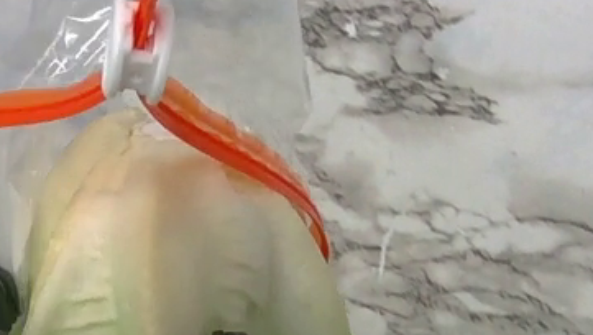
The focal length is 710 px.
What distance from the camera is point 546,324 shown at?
1.017 feet

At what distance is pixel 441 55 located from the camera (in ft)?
1.208

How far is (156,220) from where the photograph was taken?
140mm

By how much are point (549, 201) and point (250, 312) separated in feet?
0.682

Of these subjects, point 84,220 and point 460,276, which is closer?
point 84,220

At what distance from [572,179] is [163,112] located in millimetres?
227

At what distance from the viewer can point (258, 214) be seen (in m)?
0.162

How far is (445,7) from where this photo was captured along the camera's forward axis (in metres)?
0.376

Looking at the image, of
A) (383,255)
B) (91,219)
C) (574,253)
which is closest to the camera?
(91,219)

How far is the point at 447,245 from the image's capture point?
33.6 centimetres

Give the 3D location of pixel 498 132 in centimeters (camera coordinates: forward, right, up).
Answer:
(34.5, 8.7, 1.4)

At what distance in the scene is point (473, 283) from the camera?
0.326 meters

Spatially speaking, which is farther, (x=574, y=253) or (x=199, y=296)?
(x=574, y=253)

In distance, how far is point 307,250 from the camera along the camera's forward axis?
0.568 ft

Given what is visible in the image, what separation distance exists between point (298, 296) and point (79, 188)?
0.056 metres

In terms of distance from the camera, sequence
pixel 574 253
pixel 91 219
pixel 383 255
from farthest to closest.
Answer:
pixel 383 255
pixel 574 253
pixel 91 219

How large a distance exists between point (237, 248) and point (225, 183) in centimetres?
1.5

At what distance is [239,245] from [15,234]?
0.057 meters

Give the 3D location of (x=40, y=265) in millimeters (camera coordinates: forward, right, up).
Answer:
(154, -58, -22)

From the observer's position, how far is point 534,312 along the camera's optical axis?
1.028ft

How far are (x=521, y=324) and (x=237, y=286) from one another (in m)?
0.196

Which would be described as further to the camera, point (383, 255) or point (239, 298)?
point (383, 255)

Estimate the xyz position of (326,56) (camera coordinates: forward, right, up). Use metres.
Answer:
(0.392, 0.013, 0.057)
